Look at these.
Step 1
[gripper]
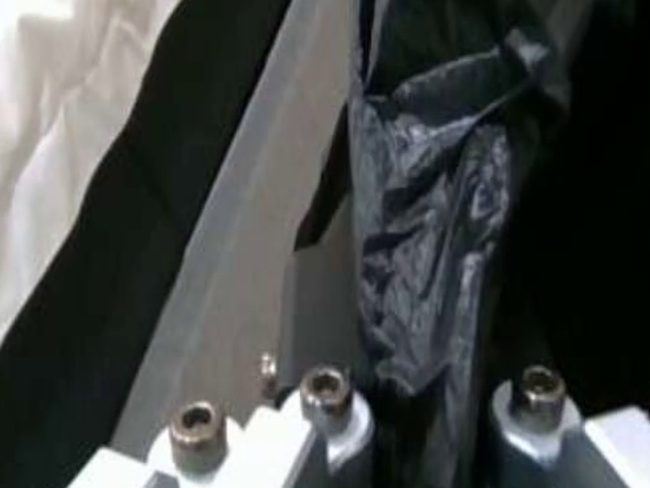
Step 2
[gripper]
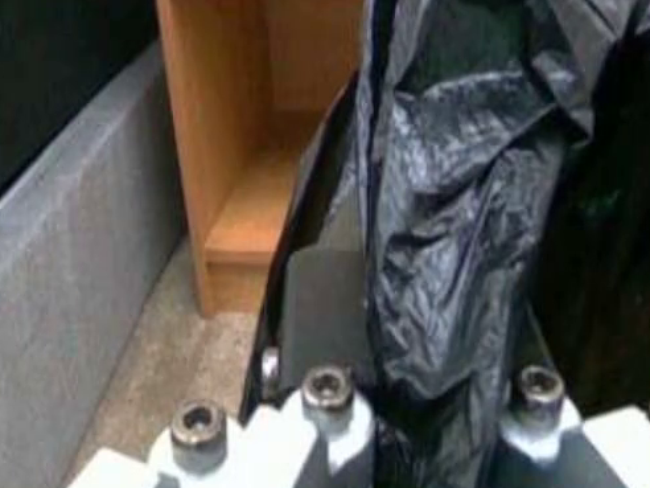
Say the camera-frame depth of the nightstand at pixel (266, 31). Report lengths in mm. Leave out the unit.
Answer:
898
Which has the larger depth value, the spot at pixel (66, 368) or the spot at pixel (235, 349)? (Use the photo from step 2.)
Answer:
spot at pixel (235, 349)
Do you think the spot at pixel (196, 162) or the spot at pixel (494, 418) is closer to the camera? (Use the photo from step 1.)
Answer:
spot at pixel (494, 418)
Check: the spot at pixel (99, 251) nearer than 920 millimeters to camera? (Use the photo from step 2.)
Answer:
yes
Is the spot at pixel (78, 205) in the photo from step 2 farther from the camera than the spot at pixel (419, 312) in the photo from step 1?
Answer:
yes
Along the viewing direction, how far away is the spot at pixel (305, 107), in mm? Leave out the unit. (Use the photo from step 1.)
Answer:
739
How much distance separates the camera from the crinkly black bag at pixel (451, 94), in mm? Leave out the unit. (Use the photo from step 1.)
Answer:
112
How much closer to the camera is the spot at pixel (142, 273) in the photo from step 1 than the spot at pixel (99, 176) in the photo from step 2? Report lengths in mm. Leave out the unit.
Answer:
106
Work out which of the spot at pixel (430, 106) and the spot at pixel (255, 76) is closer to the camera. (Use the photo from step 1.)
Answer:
spot at pixel (430, 106)
